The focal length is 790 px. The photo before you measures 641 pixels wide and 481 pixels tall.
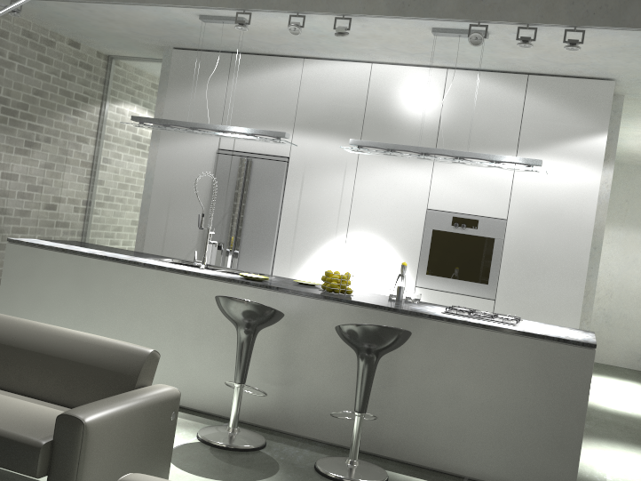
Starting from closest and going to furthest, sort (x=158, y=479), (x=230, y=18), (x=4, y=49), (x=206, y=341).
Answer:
1. (x=158, y=479)
2. (x=206, y=341)
3. (x=230, y=18)
4. (x=4, y=49)

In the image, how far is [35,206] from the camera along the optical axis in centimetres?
809

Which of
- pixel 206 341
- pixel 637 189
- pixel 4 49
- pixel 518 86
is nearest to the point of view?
pixel 206 341

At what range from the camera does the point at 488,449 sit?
4.96m

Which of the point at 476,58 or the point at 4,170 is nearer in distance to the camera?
the point at 476,58

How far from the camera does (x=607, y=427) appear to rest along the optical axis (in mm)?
7302

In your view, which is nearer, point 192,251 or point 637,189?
point 192,251

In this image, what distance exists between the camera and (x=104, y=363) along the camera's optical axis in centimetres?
390

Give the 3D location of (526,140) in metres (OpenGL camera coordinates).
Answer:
(1.76, 0.85, -6.79)

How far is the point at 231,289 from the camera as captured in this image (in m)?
5.54

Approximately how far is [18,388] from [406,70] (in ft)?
14.9

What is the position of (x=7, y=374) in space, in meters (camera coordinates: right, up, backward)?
(-1.60, -0.69, -4.01)

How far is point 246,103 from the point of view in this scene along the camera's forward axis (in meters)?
7.62

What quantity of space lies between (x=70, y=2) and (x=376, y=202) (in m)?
3.18

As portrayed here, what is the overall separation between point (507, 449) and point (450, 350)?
2.24 ft

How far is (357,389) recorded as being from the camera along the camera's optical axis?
4728mm

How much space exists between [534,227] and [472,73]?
145cm

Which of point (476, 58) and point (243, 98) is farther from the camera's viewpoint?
point (243, 98)

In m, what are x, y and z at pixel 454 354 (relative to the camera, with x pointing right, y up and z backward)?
(0.85, -0.72, -5.04)

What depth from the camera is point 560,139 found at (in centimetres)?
670

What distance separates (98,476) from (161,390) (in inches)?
23.3

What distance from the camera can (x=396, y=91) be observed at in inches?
282

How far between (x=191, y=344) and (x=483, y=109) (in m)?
3.27
